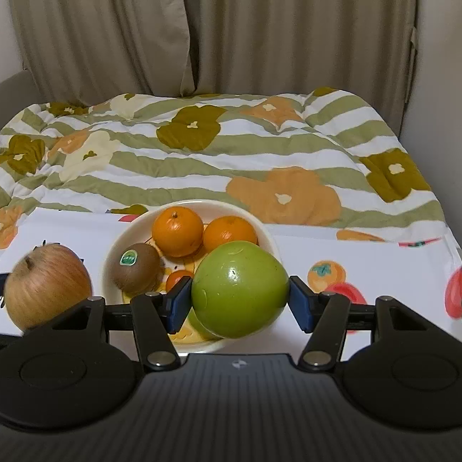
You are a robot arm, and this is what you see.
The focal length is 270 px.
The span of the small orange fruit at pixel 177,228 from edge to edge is 59 millimetres.
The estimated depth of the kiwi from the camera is 256 millimetres.
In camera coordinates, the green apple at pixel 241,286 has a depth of 115 millimetres.
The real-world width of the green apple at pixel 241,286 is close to 48 millimetres.
